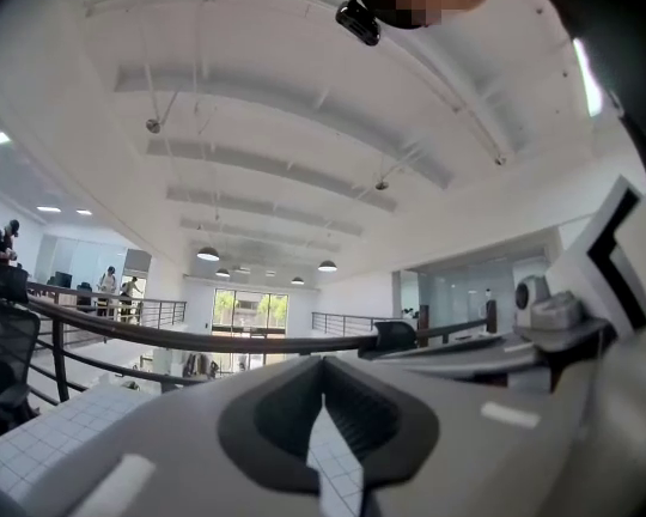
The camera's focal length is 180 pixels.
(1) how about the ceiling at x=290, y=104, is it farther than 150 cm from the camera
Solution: yes
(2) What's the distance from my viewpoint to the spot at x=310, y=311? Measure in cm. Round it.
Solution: 632
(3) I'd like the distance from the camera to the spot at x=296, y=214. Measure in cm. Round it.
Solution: 472
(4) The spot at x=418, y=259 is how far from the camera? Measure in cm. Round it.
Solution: 398
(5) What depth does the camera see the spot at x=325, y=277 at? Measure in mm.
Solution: 6377
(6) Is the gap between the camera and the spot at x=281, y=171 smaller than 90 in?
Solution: no
